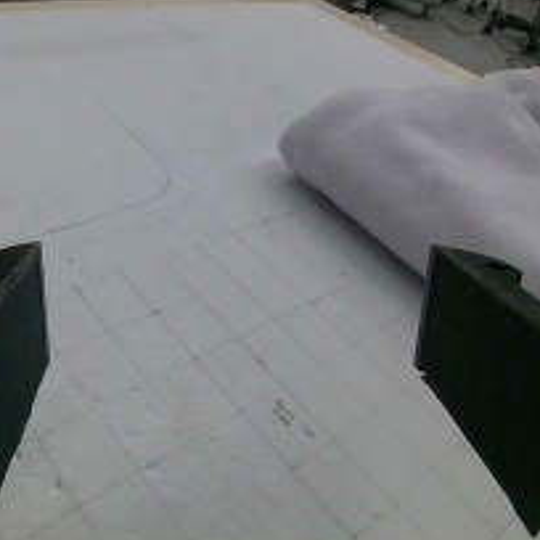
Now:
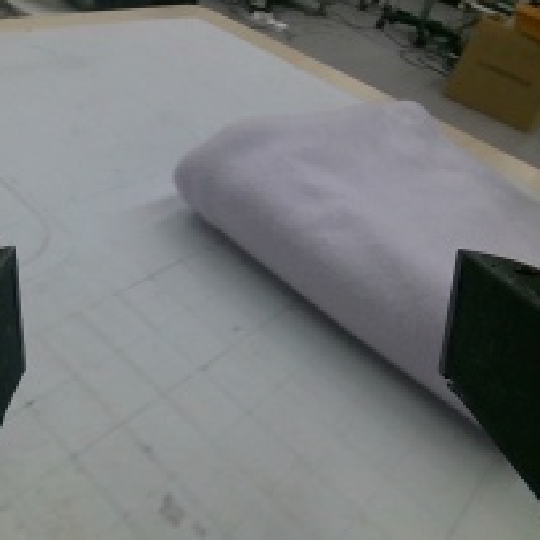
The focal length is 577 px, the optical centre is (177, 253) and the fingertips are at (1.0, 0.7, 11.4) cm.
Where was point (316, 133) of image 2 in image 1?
[424, 104]
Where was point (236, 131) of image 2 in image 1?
[340, 100]
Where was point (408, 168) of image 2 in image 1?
[519, 144]
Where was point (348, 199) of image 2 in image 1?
[451, 174]
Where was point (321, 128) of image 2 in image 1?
[435, 96]
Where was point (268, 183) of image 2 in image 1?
[367, 159]
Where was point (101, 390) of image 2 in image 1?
[219, 309]
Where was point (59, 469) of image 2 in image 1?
[183, 367]
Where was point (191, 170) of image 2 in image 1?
[293, 142]
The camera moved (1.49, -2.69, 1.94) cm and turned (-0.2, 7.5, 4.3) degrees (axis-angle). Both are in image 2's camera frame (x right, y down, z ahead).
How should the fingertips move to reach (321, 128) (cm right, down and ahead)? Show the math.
Match in image 1: (435, 96)
Lens distortion: small
Corrected for the turn = (435, 96) rotated by (0.2, -7.5, -4.3) degrees = (337, 86)
Parallax in y = 86 - 128 = -42 px
Pixels from centre = 86 - 253 = -167 px
Depth = (focal length * move down - pixels from centre * move ahead) / parallax = (577 * (-2.69) - (-167) * 1.94) / (-42) = (-1552.13 - (-323.98)) / (-42) = -1228.15 / (-42) = 29.2 cm
Right of the camera = (x - centre x) * depth / focal length = (321 - 177) * 29.2 / 577 = 7.3 cm
Down from the camera = (y - centre y) * depth / focal length = (128 - 253) * 29.2 / 577 = -6.3 cm
From the fingertips = (right, down, depth) - fingertips = (7.3, -6.3, 29.2) - (1.0, 0.7, 11.4) = (6.3, -7.0, 17.8) cm
Would the fingertips close on that exact spot? no
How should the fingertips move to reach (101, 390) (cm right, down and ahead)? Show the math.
Match in image 1: (219, 309)
Lens distortion: small
Corrected for the turn = (219, 309) rotated by (0.2, -7.5, -4.3) degrees = (147, 306)
Parallax in y = 306 - 390 = -84 px
Pixels from centre = 306 - 253 = 53 px
Depth = (focal length * move down - pixels from centre * move ahead) / parallax = (577 * (-2.69) - 53 * 1.94) / (-84) = (-1552.13 - 102.82) / (-84) = -1654.95 / (-84) = 19.7 cm
Right of the camera = (x - centre x) * depth / focal length = (101 - 177) * 19.7 / 577 = -2.6 cm
Down from the camera = (y - centre y) * depth / focal length = (390 - 253) * 19.7 / 577 = 4.7 cm
From the fingertips = (right, down, depth) - fingertips = (-2.6, 4.7, 19.7) - (1.0, 0.7, 11.4) = (-3.6, 4.0, 8.3) cm
Would the fingertips close on that exact spot? no
